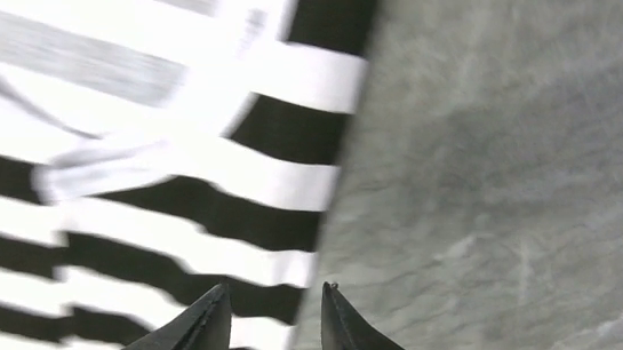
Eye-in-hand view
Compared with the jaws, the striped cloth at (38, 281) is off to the left.
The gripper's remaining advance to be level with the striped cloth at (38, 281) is 4.2 centimeters.
